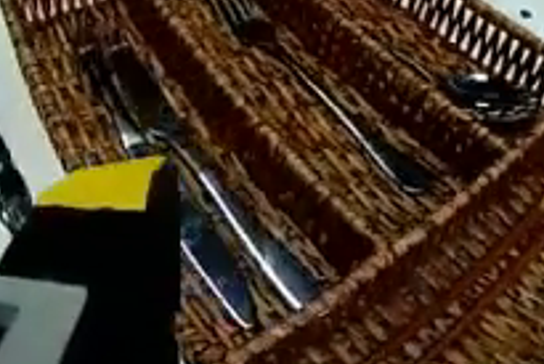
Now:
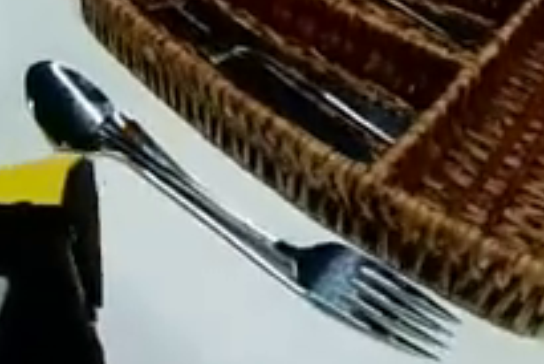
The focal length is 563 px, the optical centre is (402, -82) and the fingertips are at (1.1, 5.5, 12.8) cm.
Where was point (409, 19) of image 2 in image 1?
[353, 144]
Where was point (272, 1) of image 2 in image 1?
[202, 88]
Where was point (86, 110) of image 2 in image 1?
out of view
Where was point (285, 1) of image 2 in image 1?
[213, 95]
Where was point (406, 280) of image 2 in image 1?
out of view
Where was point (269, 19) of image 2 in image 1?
[198, 104]
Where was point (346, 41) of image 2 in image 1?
[264, 166]
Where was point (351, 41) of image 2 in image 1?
[269, 169]
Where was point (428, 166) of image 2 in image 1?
[313, 338]
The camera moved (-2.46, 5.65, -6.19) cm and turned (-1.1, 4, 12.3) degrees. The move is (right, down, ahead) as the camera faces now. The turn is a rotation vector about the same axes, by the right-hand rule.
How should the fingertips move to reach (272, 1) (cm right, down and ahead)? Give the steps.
Match in image 1: (202, 88)
Lens distortion: too large to triangulate
Estimated depth ~ 32.8 cm
Right of the camera ~ -7.8 cm
Down from the camera ~ 4.9 cm
From the fingertips = (right, down, depth) - fingertips = (-7.8, 4.9, 32.8) - (1.1, 5.5, 12.8) = (-8.9, -0.6, 20.0) cm
Would the fingertips close on that exact spot? no
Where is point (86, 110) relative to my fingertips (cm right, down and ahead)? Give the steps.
Match in image 1: out of view, so can't triangulate
Estimated depth ~ 24.7 cm
Right of the camera ~ -16.5 cm
Down from the camera ~ 10.0 cm
From the fingertips = (right, down, depth) - fingertips = (-16.5, 10.0, 24.7) - (1.1, 5.5, 12.8) = (-17.6, 4.5, 11.9) cm
Would the fingertips close on that exact spot? no
